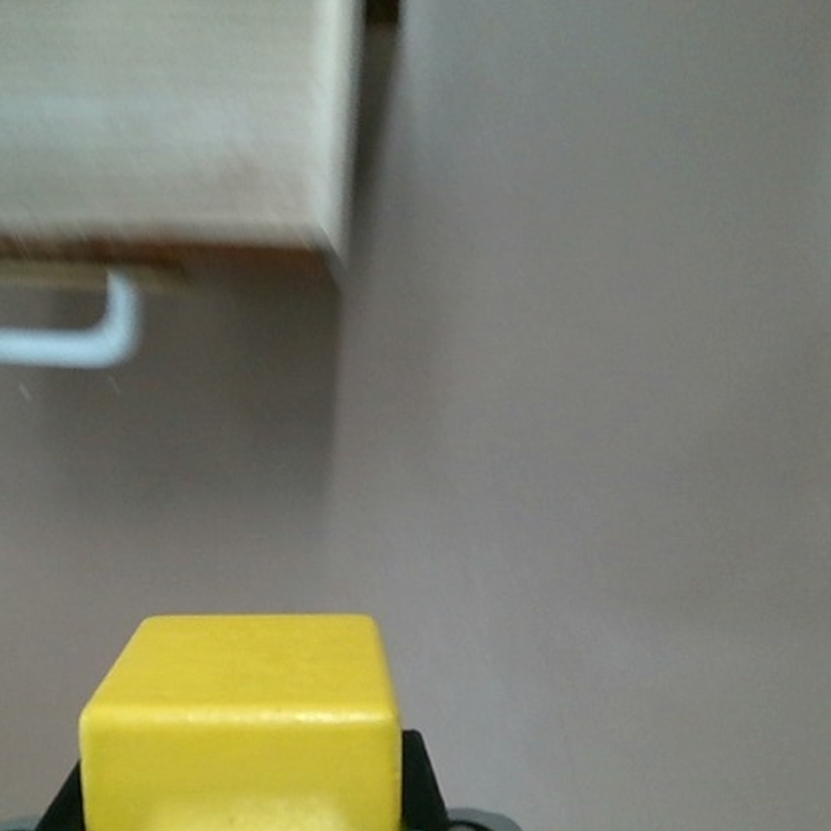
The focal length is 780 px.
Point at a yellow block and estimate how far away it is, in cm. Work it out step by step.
Location: (242, 735)
Edges: (85, 790), (399, 790)
Size in the image = 399 - 85 = 314 px
Actual size ~ 5.1 cm
Depth = focal length * actual size / size in the image = 780 * 5.1 / 314 = 12.7 cm
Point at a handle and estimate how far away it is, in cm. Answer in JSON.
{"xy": [97, 347], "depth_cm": 30.2}
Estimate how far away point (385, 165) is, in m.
0.424
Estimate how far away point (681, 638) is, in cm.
42.1
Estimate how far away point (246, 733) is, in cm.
12.5
